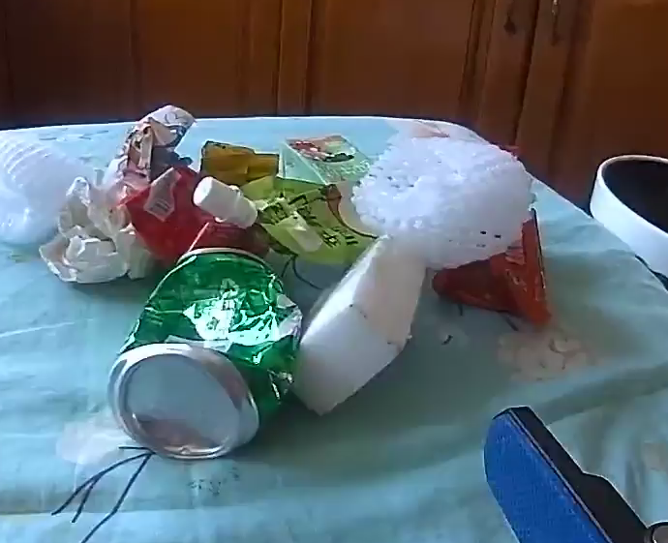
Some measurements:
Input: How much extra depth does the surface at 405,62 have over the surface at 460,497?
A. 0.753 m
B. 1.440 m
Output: A
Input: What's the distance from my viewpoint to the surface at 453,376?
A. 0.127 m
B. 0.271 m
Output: B
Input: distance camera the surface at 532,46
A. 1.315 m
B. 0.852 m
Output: B
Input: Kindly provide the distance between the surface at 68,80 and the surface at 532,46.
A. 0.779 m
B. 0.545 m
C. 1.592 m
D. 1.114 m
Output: D
